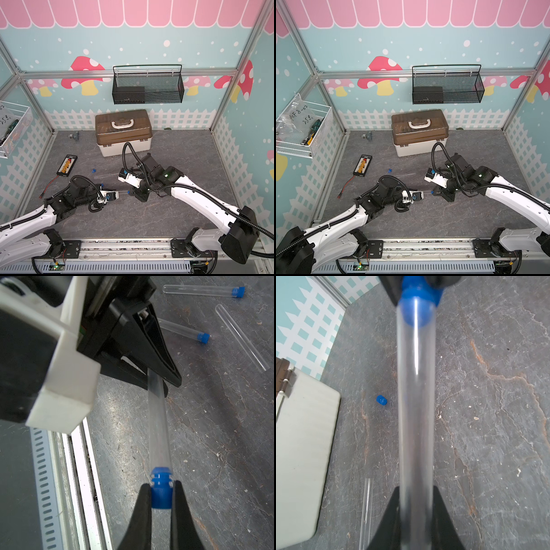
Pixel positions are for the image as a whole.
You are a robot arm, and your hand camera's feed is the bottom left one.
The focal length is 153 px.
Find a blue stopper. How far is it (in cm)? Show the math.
Location: (161, 491)
Opposite edges: (151, 487), (172, 488)
Span in the image = sqrt((172 - 151)^2 + (488 - 487)^2) = 21 px
Physical span ≈ 1.2 cm
Distance = focal length * physical span / span in the image = 153 * 1.2 / 21 = 8.7 cm
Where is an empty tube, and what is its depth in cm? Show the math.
Location: (242, 338)
Opposite edges: (216, 306), (266, 370)
Span in the image = sqrt((266 - 216)^2 + (370 - 306)^2) = 81 px
Physical span ≈ 15.3 cm
Distance = focal length * physical span / span in the image = 153 * 15.3 / 81 = 28.9 cm
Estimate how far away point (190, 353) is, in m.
0.30
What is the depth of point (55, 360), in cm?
5.9
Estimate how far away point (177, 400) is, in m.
0.29
